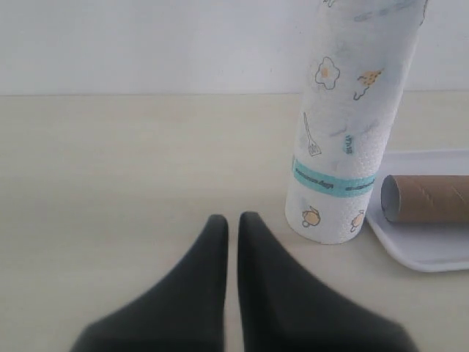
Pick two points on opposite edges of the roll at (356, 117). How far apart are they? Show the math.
True size ≈ 7.8 cm
Opposite edges: (301, 105), (392, 125)
Apparent size = √((392 − 301)² + (125 − 105)²) = 93 px
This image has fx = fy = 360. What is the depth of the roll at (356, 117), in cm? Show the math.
Depth = focal length × true size / apparent size = 360 × 7.8 / 93 = 30.2 cm
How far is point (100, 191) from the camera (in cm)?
42.6
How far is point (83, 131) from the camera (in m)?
0.55
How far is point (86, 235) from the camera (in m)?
0.36
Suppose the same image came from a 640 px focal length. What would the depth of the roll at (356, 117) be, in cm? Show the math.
Depth = focal length × true size / apparent size = 640 × 7.8 / 93 = 53.7 cm
